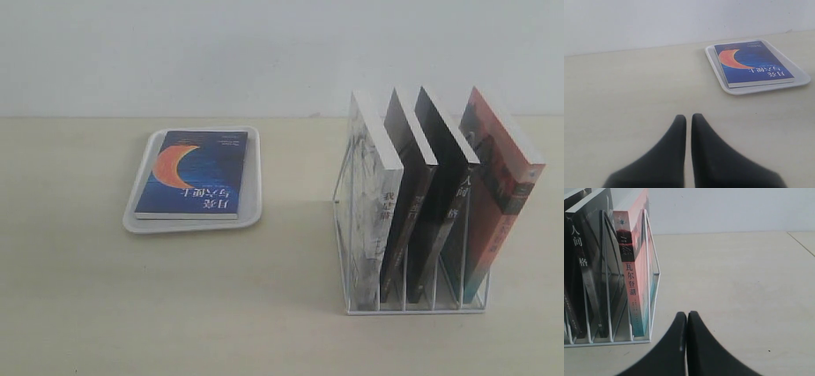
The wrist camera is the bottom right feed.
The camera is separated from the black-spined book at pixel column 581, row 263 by 0.243 m.
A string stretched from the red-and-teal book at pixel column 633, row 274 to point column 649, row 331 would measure 0.122 m.
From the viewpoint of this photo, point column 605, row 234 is 0.299 m away.
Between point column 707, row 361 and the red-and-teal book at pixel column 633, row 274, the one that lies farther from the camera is the red-and-teal book at pixel column 633, row 274.
